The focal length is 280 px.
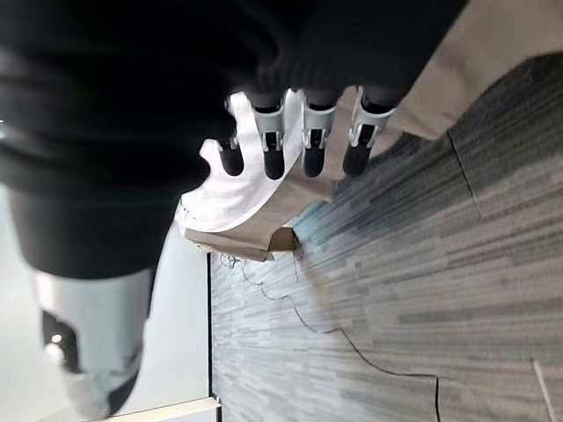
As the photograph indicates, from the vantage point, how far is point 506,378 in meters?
0.560

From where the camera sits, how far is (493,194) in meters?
0.588

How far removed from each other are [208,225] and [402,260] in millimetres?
545

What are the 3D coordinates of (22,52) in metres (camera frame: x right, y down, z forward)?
(-0.040, -0.028, 0.044)

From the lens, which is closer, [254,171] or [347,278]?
[254,171]

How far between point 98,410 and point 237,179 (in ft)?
1.477

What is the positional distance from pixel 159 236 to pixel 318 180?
57.2cm

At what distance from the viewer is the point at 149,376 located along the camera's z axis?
93.12 inches

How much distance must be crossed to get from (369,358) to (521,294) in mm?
481

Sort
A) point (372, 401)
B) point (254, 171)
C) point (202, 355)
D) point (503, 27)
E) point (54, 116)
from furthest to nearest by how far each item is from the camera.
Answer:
point (202, 355), point (372, 401), point (254, 171), point (503, 27), point (54, 116)

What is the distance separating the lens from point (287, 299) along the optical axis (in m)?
1.359

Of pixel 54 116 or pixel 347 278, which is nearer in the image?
pixel 54 116

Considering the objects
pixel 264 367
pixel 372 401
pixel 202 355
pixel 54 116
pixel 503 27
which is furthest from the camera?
pixel 202 355

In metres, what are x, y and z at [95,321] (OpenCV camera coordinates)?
(-0.042, 0.024, 0.068)

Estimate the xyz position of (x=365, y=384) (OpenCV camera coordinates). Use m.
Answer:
(0.314, 0.518, 0.900)

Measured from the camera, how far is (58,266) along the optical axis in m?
0.061

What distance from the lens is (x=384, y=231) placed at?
32.99 inches

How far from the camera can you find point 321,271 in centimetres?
111.2

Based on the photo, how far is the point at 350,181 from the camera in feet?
3.177

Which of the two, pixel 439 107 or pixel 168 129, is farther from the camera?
pixel 439 107

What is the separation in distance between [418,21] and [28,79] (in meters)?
0.078

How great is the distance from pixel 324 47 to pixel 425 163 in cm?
77.4

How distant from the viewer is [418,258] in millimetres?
741
